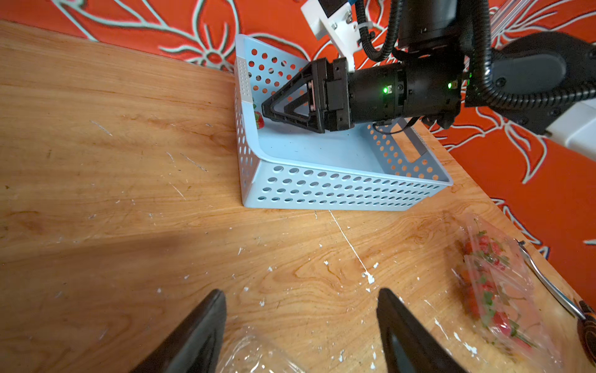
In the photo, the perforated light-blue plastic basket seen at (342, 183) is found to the right of the gripper.
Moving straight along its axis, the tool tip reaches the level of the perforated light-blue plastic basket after 0.134 m.
